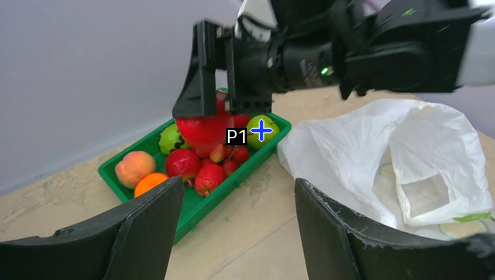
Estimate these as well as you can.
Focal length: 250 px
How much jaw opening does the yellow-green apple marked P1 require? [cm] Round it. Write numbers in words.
Eight centimetres.
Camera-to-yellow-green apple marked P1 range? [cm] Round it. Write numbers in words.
Fifty-six centimetres.
